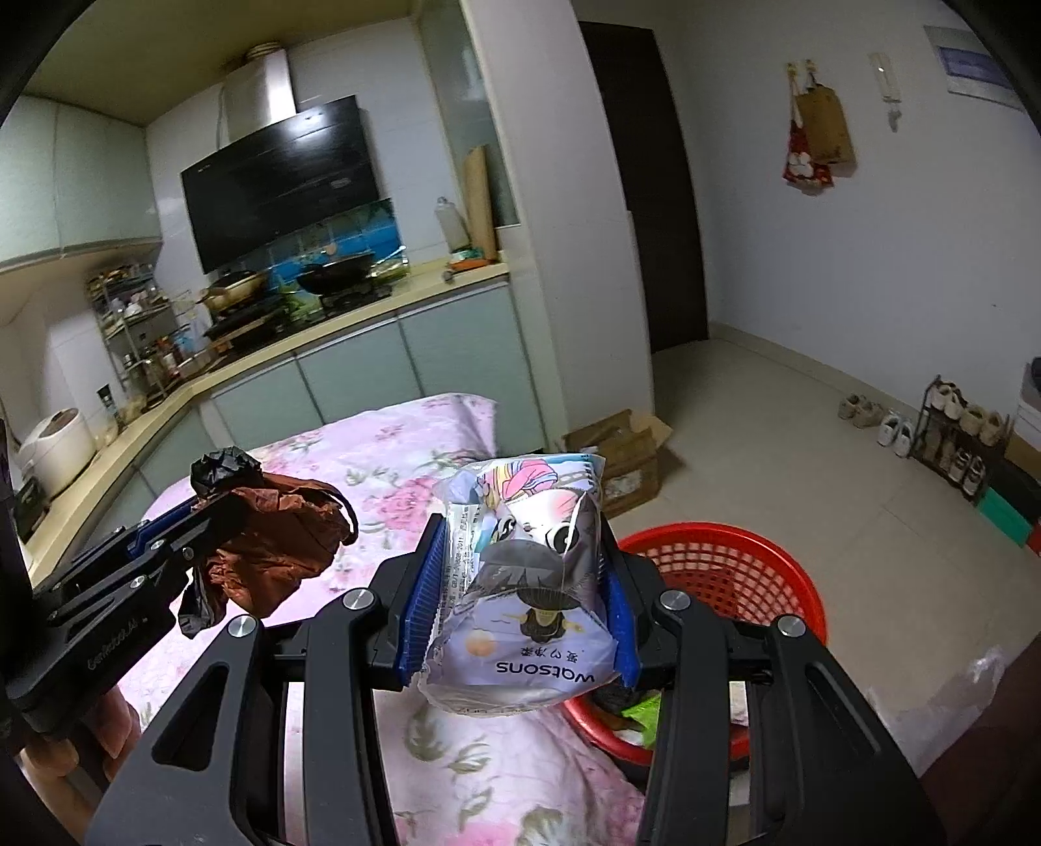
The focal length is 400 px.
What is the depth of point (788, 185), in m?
1.283
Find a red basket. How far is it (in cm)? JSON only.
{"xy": [732, 568], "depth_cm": 29.8}
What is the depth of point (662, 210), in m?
1.881
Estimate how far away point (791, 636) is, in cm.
5.8
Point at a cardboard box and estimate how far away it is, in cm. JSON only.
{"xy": [626, 438], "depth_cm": 114.3}
